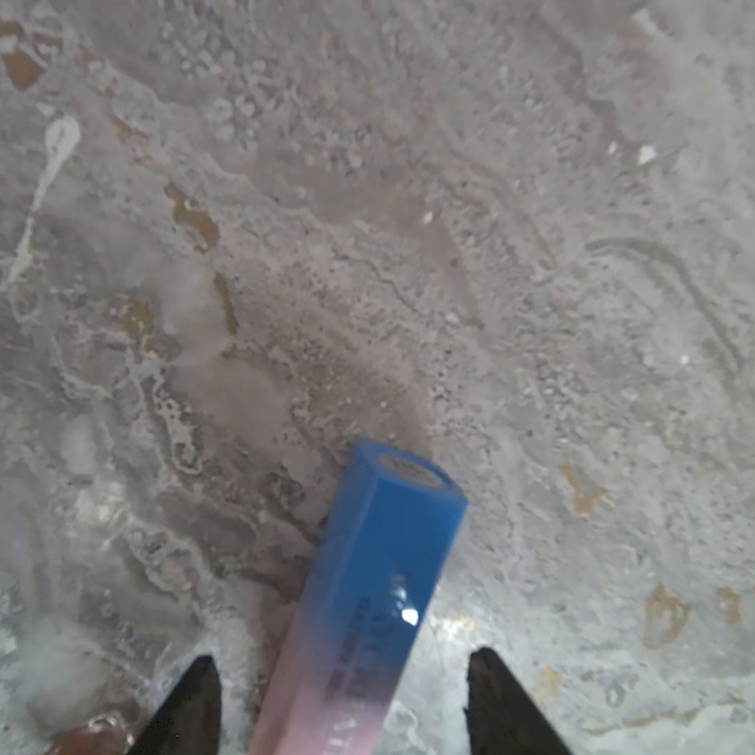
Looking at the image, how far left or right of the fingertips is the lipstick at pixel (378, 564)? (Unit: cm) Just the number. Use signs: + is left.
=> -0.6
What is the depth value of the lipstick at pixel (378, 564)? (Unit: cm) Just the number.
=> 8.5
